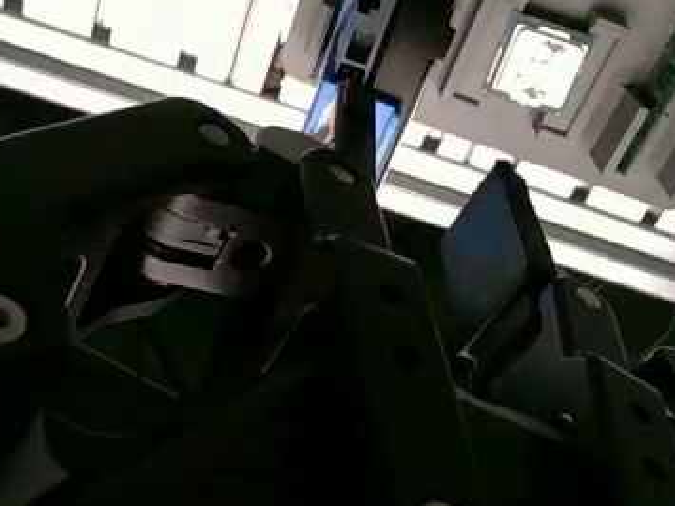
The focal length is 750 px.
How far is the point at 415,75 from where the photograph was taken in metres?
0.180

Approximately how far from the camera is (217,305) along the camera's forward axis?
11.0cm

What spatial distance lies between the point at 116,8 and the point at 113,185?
0.268 metres

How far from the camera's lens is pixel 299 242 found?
0.106 m

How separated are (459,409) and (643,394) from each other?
0.107 ft

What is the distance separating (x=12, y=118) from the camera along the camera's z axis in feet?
4.146

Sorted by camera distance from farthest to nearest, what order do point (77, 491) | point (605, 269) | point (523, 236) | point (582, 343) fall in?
point (605, 269), point (523, 236), point (582, 343), point (77, 491)

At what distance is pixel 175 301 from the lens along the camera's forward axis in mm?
107

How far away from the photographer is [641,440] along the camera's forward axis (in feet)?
0.292

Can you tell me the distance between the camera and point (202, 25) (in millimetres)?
332

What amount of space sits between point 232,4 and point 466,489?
293 mm

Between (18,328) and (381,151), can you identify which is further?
(381,151)

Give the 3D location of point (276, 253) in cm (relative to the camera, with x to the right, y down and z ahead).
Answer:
(-0.9, 0.0, 11.0)

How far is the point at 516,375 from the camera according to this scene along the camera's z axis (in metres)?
0.117

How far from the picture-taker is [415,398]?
0.257ft

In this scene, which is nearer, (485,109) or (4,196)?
(4,196)

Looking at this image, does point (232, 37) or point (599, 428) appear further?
point (232, 37)

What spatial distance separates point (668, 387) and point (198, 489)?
81mm

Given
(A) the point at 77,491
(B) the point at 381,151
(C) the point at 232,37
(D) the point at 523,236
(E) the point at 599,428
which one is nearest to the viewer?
(A) the point at 77,491

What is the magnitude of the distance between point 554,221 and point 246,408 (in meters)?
0.326

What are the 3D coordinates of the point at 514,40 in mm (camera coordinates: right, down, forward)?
(74, -89, 310)

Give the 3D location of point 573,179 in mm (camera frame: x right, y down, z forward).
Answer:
(115, -36, 362)
